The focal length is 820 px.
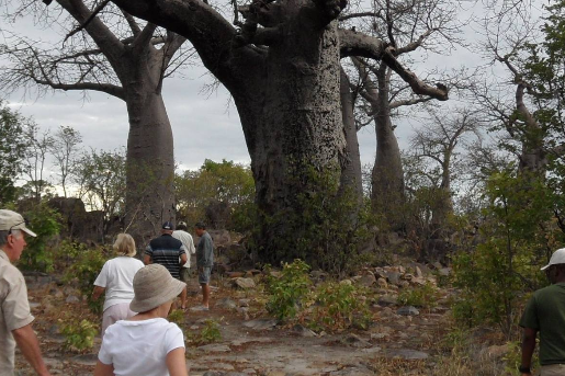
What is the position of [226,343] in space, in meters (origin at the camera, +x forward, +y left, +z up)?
(8.14, 0.55, -1.53)

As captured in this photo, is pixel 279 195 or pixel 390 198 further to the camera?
pixel 390 198

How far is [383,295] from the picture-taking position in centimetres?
1105

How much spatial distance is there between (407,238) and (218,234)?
4408 millimetres

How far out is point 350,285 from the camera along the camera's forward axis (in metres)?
8.98

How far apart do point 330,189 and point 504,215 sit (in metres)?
5.10

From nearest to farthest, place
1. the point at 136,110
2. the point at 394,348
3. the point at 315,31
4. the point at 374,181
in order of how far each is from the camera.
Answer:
the point at 394,348 < the point at 315,31 < the point at 136,110 < the point at 374,181

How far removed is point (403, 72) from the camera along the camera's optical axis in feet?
48.8

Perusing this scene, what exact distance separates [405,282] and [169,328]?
10.1 meters

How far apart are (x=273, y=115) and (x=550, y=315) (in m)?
8.60

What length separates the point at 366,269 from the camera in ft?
43.7

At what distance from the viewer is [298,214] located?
12172 mm

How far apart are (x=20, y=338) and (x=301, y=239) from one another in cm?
877

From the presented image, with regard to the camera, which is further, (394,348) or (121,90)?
(121,90)

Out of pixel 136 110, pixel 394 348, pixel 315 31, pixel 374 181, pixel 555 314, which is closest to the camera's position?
pixel 555 314

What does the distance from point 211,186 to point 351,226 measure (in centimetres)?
1166

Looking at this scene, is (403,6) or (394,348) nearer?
(394,348)

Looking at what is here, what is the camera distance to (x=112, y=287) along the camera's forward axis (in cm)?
573

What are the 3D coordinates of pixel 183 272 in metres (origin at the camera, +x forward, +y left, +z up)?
(9.27, 1.11, -0.95)

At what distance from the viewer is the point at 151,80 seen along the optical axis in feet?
51.4

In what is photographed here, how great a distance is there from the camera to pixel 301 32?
40.2ft

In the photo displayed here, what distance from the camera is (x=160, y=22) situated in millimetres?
12075

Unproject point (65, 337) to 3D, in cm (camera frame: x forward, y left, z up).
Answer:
(776, 203, -140)
